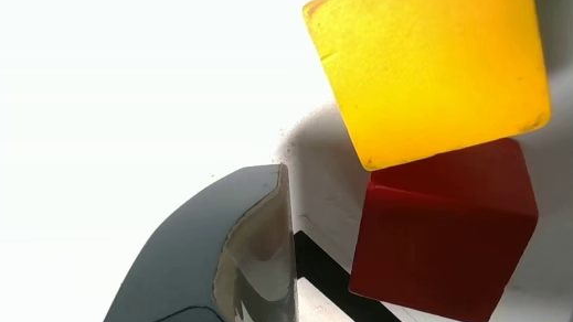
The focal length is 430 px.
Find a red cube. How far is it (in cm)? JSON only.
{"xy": [444, 231], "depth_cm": 10.6}
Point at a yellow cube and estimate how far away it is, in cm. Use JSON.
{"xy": [431, 49], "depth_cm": 8.3}
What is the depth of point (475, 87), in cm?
8.4
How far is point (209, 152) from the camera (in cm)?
16.4
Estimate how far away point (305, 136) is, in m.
0.148
